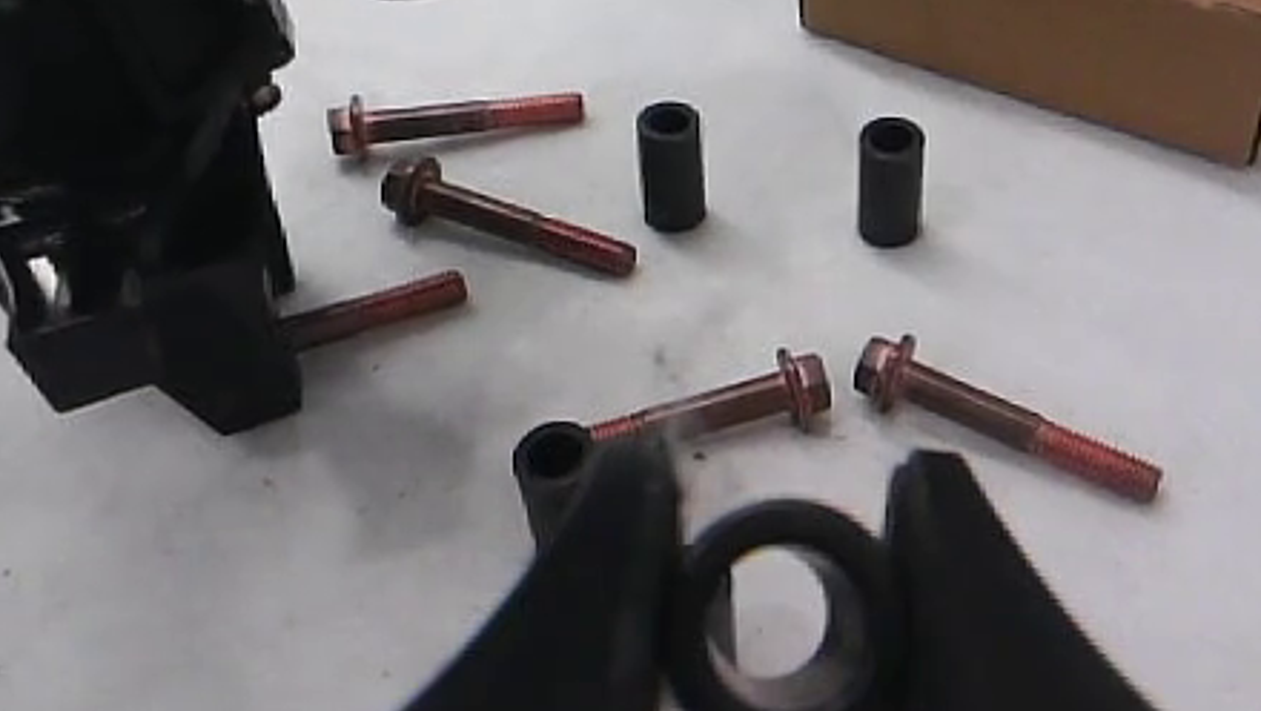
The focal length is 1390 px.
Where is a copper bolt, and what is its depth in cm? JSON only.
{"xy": [886, 374], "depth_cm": 32.5}
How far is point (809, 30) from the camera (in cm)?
44.1
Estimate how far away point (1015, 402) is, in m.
0.332
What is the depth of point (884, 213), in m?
0.363
